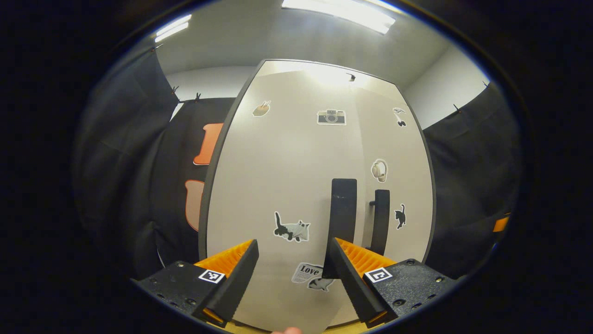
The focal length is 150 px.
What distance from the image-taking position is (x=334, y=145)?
0.27 meters

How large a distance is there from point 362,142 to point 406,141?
0.14 metres

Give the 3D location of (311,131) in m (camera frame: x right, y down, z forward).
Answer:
(0.032, -0.083, 0.283)

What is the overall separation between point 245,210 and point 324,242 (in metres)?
0.14

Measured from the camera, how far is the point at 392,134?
0.30m

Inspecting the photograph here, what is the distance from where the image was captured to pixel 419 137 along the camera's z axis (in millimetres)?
305

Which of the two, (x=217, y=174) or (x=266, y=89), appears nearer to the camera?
(x=217, y=174)

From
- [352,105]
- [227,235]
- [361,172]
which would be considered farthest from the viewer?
[352,105]

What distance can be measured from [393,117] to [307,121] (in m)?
0.25

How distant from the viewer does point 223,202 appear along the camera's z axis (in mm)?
229

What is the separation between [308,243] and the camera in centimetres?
21.3

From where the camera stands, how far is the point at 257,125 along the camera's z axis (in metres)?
0.28

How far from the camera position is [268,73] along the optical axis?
35.9 centimetres

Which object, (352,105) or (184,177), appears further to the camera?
(184,177)

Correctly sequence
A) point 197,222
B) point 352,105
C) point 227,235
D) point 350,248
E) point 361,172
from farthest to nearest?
point 197,222
point 352,105
point 361,172
point 227,235
point 350,248

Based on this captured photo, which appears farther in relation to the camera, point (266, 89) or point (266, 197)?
point (266, 89)

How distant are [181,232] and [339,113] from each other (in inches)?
39.61

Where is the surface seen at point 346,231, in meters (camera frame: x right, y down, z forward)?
(0.062, 0.086, 0.160)

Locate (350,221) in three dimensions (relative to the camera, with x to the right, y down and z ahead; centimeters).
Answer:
(6.9, 7.4, 16.4)

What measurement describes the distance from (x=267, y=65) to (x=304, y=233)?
55.1 cm

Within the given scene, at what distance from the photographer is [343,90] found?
34.3 cm

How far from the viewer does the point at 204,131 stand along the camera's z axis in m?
0.76

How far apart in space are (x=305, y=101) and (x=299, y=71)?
0.17 m
